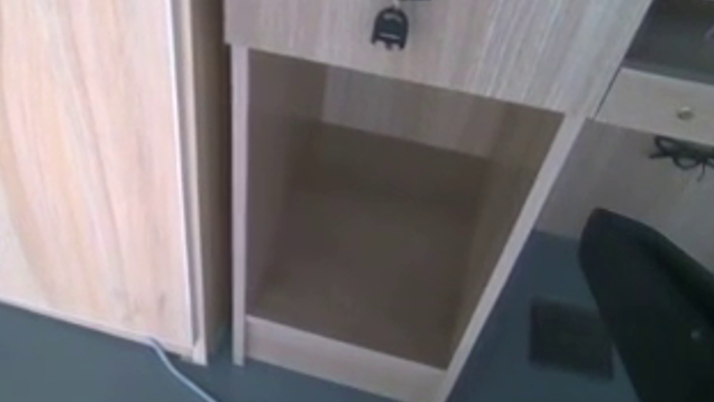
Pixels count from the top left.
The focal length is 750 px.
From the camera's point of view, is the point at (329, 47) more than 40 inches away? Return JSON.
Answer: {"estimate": false}
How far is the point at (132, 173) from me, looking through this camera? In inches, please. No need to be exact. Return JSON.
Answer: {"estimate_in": 26}
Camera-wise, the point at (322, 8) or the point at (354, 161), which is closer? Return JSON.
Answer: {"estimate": "point at (322, 8)"}
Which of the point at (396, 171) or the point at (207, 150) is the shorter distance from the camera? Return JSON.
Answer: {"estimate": "point at (207, 150)"}
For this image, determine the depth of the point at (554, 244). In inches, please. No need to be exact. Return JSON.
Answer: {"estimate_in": 46}
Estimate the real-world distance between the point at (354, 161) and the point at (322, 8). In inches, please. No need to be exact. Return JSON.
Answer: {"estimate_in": 21}
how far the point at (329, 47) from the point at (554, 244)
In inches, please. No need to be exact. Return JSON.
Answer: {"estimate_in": 28}
